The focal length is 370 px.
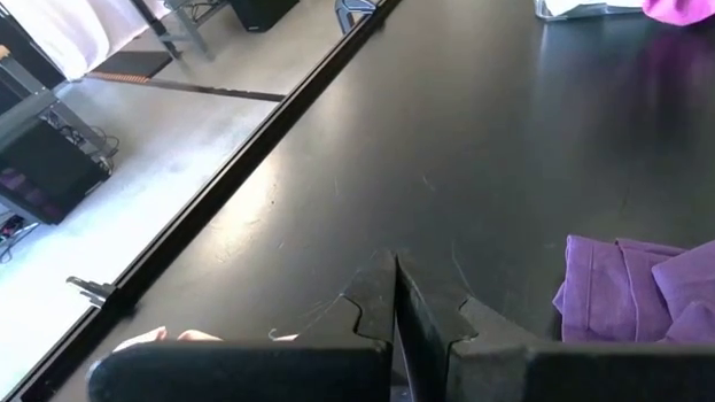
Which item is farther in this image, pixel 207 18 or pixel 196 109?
pixel 207 18

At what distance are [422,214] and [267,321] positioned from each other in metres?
0.177

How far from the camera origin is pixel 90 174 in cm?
243.2

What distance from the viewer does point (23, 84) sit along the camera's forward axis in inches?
88.25

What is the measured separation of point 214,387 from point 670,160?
395 millimetres

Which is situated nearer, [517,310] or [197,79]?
[517,310]

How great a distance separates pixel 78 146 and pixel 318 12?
214.8 cm

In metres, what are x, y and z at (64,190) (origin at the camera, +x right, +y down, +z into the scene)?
(-1.832, -0.068, 2.332)

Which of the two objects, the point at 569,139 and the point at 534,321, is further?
the point at 569,139

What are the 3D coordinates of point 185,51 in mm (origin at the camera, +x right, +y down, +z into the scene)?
(-1723, -1500, 3732)

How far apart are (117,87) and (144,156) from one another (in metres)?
1.640

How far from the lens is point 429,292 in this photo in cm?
7.6

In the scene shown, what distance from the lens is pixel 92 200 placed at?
2.373 meters

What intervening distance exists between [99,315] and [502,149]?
0.470 m

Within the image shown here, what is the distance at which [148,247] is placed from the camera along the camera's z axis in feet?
1.494

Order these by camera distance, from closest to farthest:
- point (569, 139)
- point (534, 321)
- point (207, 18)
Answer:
point (534, 321), point (569, 139), point (207, 18)

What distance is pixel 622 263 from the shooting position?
238 millimetres

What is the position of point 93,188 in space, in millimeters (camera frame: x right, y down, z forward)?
(-1742, -79, 2458)

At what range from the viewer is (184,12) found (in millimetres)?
3432

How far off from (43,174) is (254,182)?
2.481 m

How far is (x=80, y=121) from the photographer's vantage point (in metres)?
2.488

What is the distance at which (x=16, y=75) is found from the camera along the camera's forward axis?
87.20 inches

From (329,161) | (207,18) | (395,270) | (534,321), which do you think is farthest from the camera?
(207,18)
